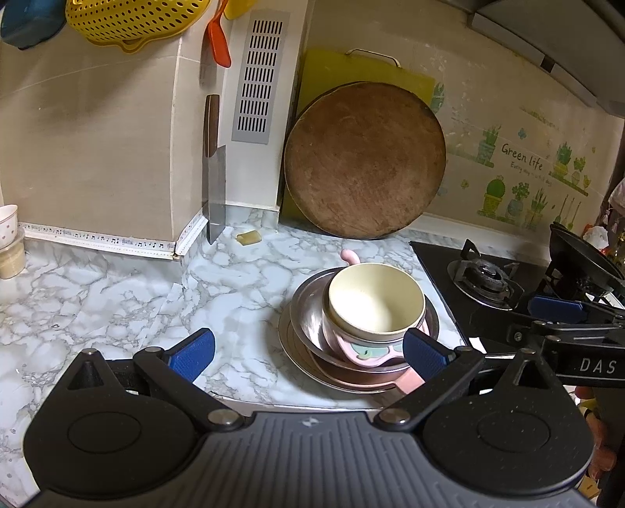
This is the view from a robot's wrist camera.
Is a handle in the frame?
Yes.
Where in the image can you see a round wooden board? Write "None" for anything that's not in the picture.
(365,160)
Which is farther away in this picture, the spot at (471,474) or the black gas hob at (488,281)? Reply in plain English. Write "None" for anything that's not in the picture.
The black gas hob at (488,281) is deeper.
Would the marble counter at (98,297) be more than 90 cm from the camera in this shot? Write "None" for anything that's not in the picture.
No.
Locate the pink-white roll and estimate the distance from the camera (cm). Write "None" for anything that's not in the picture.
None
